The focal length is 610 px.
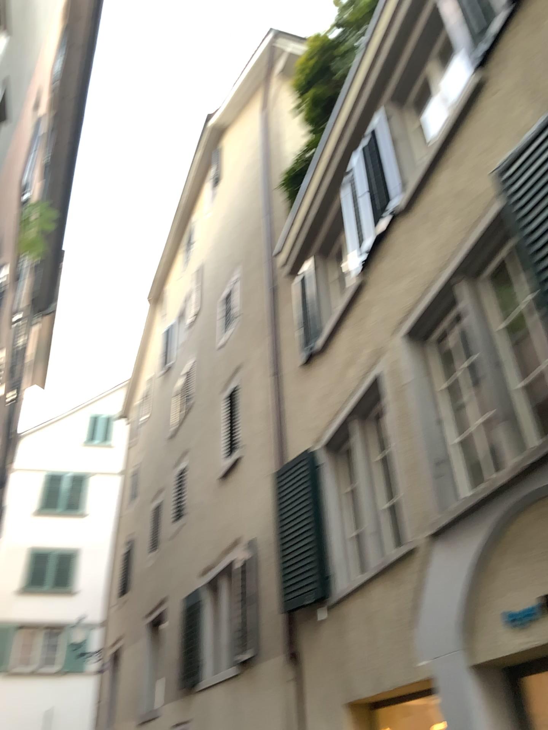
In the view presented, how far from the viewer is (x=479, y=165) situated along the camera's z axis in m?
4.30

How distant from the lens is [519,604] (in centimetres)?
337

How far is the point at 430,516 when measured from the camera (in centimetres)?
445

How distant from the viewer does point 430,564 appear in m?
4.25

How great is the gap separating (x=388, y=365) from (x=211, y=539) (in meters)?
1.98

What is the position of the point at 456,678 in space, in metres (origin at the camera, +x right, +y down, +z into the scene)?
(1.15, 2.00, 3.87)

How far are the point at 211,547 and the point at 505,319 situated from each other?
248 cm

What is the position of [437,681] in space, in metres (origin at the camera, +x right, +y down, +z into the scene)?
(1.08, 2.13, 4.10)

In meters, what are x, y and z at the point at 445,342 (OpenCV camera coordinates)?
(1.31, -0.16, 4.71)

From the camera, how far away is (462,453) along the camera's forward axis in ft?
14.3

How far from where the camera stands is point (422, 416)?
4.70 meters

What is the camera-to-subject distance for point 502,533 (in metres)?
3.62

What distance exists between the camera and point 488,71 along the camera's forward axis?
443cm

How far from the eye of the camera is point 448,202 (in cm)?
470
